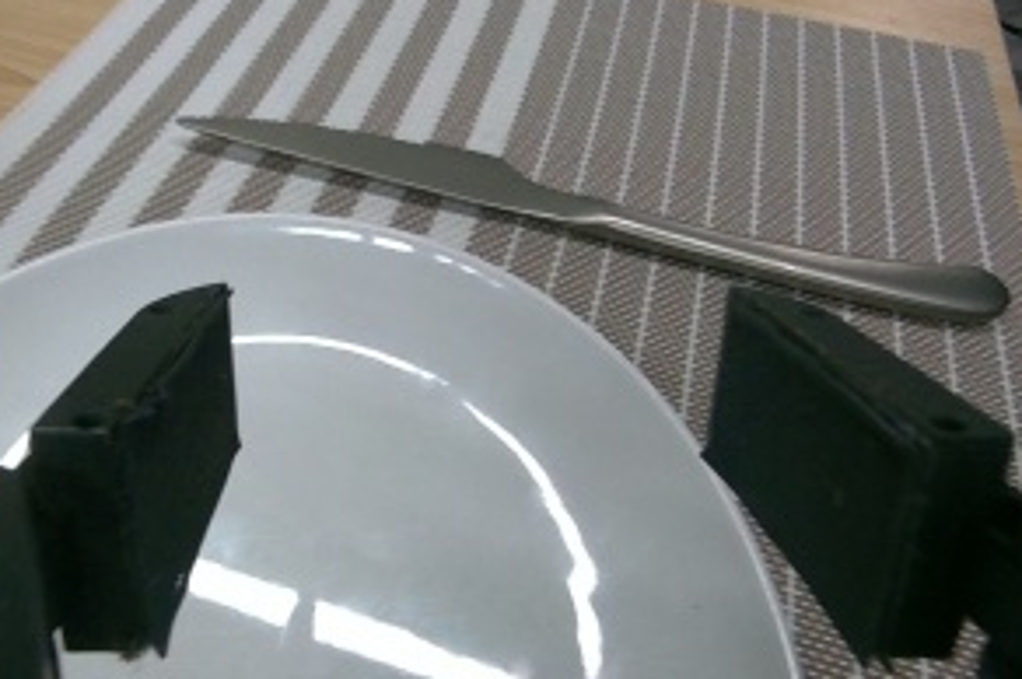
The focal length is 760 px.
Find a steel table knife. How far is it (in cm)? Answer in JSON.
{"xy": [957, 295], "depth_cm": 19.8}
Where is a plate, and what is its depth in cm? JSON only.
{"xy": [477, 547], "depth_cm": 15.5}
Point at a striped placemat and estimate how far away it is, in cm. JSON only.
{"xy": [768, 124], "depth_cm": 24.4}
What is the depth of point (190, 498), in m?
0.08
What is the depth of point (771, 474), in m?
0.09
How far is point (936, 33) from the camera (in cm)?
27.6
